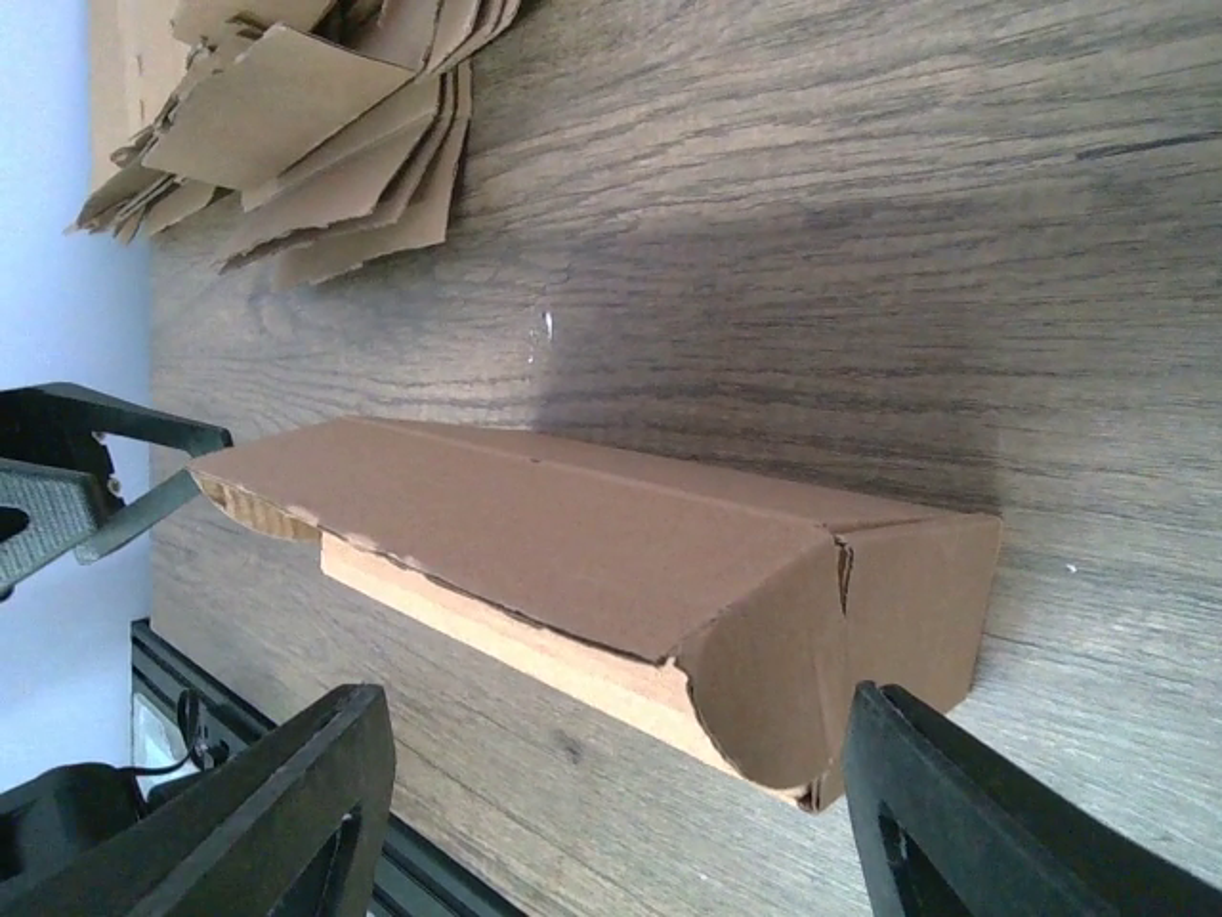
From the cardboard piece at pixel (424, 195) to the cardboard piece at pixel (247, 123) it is 10.1 centimeters.
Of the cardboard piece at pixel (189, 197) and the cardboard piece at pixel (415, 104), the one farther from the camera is the cardboard piece at pixel (189, 197).
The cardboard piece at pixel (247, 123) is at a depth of 35.3 centimeters.
